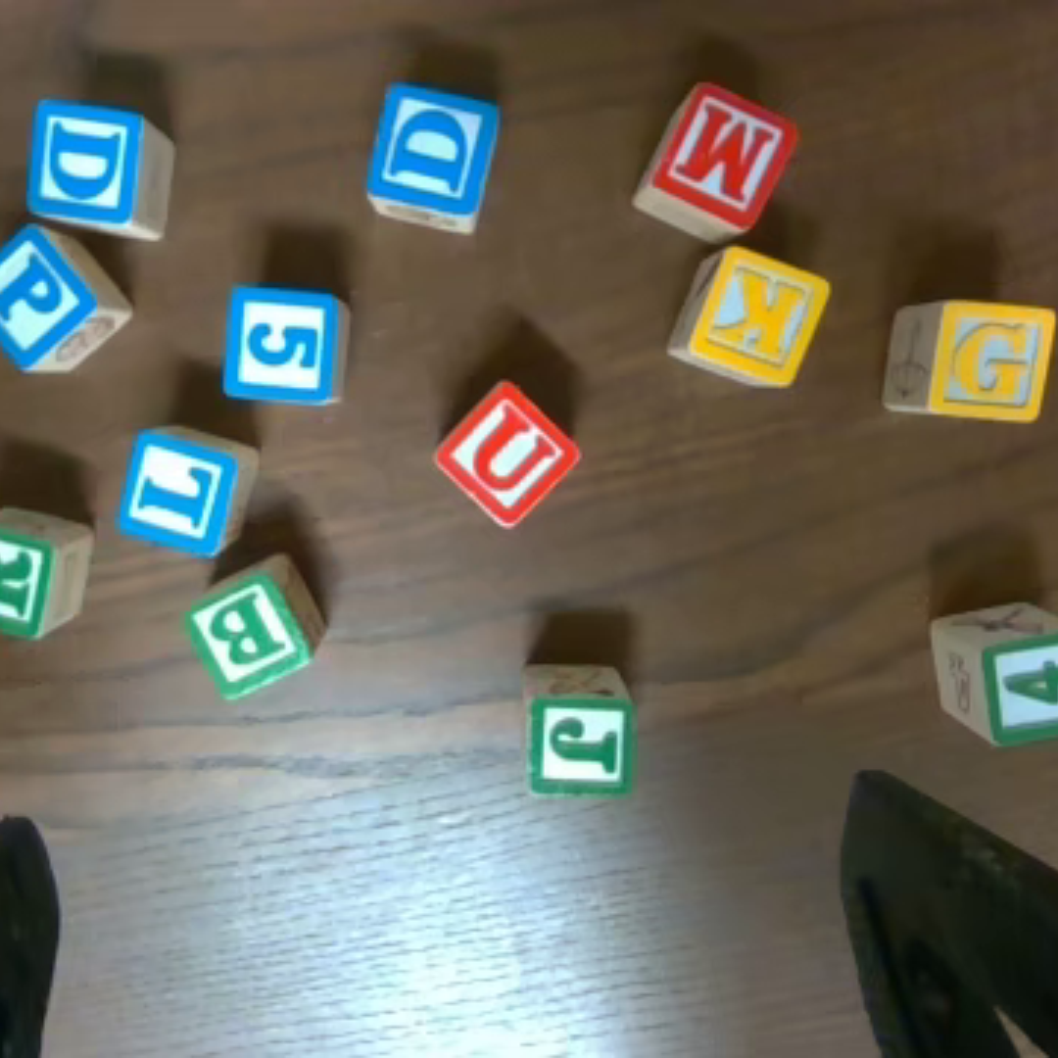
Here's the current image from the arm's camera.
Operator: Is the breadth of the cube at (436,142) smaller than 0.06 meters? Answer yes or no.
Robot: Yes
Operator: Checking: how far is the block at (1018,680) from my camera right now?
Robot: Roughly 0.266 meters
